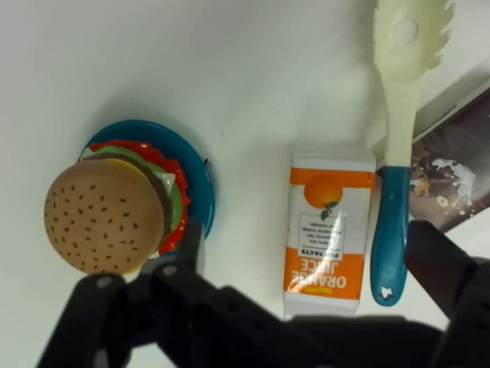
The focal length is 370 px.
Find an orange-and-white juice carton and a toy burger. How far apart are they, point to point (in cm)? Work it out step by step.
Orange-and-white juice carton: at (333, 173), depth: about 17.3 cm
Toy burger: at (117, 198), depth: about 18.2 cm
Offset across the image: about 10.3 cm
Depth offset = 18.2 - 17.3 = 0.9 cm
Total distance = sqrt(offset across the image^2 + depth offset^2) = sqrt(10.3^2 + 0.9^2) = 10.3 cm
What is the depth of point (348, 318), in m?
0.098
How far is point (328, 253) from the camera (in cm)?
18.2
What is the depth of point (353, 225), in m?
0.176
